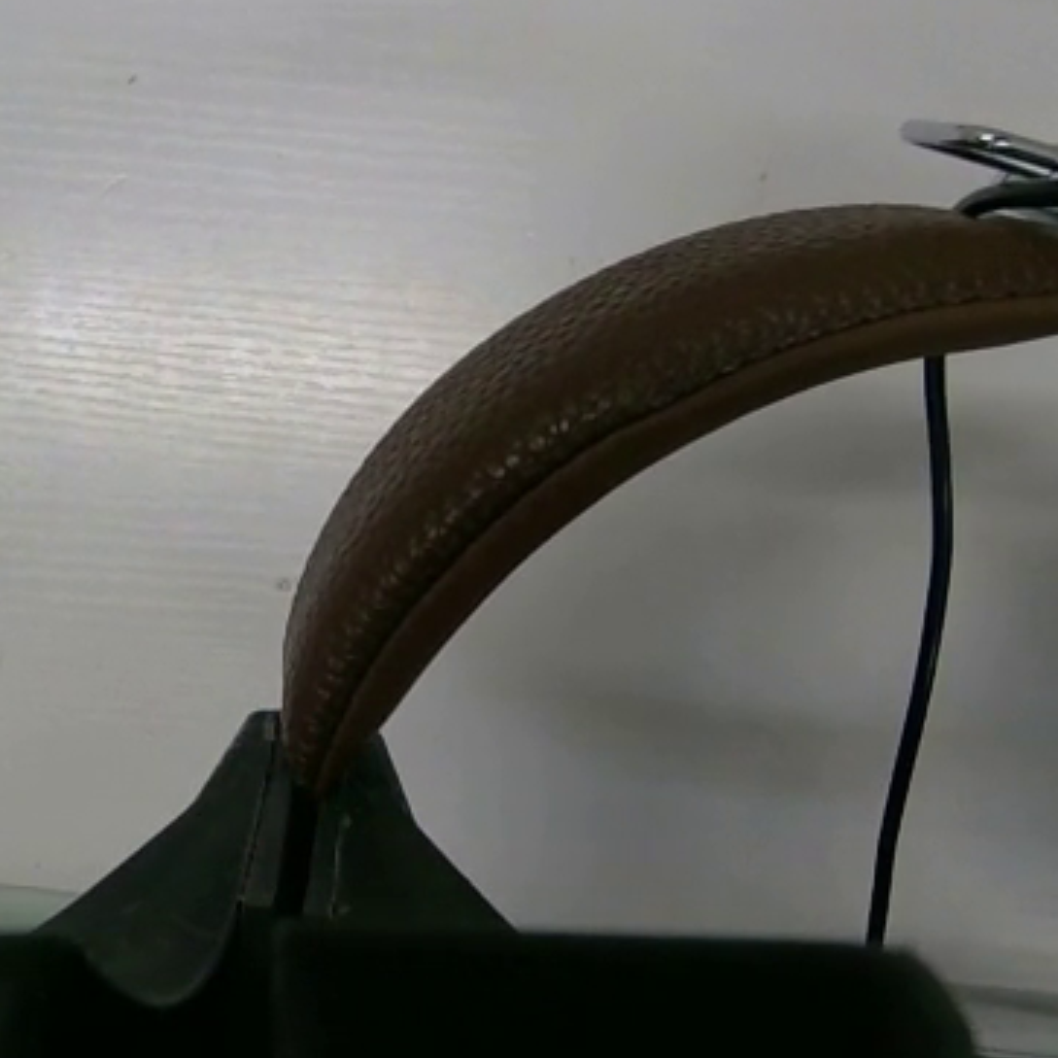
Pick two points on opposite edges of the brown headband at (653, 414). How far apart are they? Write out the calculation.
True span ≈ 7.5 cm
Edges: (289, 632), (978, 222)
Span in the image = √((978 - 289)² + (632 - 222)²) = 802 px
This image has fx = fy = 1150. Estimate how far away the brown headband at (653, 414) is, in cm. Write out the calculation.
Depth = focal length · true span / span in the image = 1150 · 7.5 / 802 = 10.8 cm
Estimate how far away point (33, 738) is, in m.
0.290
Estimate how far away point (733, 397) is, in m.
0.098
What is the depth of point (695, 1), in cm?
25.5
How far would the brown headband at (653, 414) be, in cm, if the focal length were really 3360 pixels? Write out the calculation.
Depth = focal length · true span / span in the image = 3360 · 7.5 / 802 = 31.4 cm
